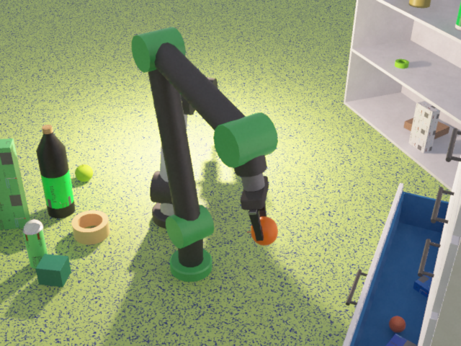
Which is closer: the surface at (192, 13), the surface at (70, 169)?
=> the surface at (70, 169)
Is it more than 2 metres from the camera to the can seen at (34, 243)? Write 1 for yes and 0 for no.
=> 0
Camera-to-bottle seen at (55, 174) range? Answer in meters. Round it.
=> about 1.8 metres
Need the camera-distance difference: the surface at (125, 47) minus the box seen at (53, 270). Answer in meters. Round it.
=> about 1.5 metres
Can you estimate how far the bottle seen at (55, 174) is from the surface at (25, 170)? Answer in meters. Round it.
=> about 0.4 metres
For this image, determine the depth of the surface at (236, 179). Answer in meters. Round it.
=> about 2.1 metres
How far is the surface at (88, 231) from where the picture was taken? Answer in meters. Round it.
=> about 1.8 metres
